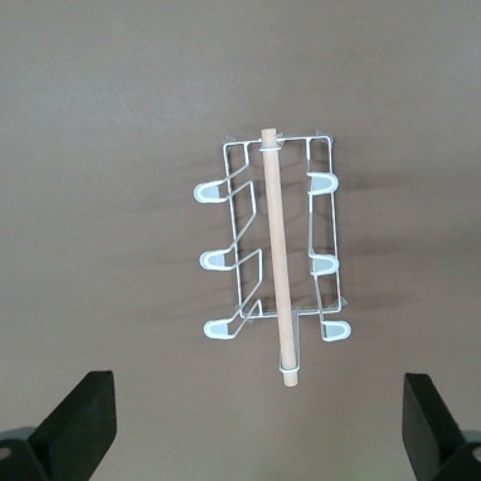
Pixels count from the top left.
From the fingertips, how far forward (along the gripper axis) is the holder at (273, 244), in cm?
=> 29.0 cm.
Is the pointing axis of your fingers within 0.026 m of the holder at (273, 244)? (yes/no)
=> Yes.
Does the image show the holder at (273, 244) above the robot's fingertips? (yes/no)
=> Yes.
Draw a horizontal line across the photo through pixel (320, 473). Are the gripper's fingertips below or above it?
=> Above.
